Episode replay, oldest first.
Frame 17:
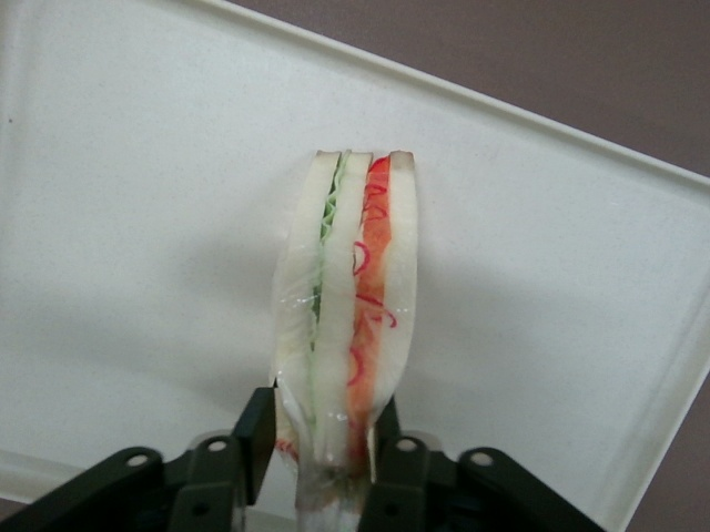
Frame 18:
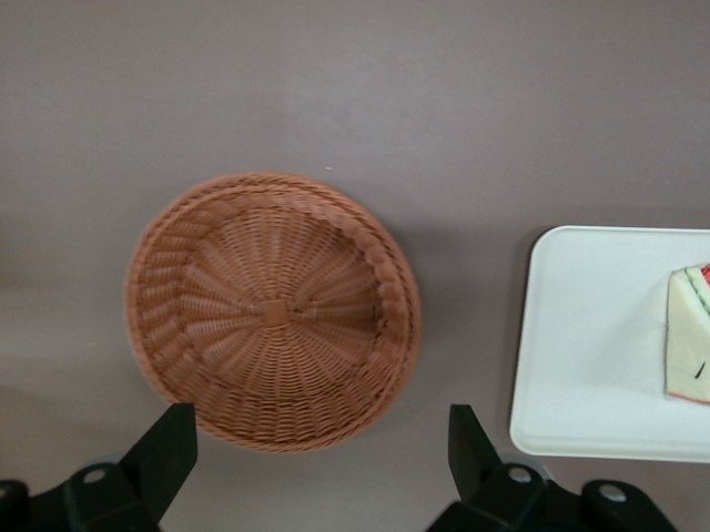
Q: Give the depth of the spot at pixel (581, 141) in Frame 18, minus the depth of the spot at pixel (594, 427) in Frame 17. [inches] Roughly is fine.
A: 7 in
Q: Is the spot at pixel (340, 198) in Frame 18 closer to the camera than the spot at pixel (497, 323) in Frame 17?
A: no
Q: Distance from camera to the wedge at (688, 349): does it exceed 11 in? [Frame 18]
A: yes
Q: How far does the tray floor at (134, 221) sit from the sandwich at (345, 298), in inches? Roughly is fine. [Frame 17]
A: 5 in
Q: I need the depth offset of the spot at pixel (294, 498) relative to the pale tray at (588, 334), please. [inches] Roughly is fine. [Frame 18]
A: 3 in
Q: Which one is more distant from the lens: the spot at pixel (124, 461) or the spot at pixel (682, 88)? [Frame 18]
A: the spot at pixel (682, 88)
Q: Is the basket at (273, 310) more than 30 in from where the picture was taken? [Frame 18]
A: no
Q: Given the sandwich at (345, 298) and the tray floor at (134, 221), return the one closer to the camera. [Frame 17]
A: the sandwich
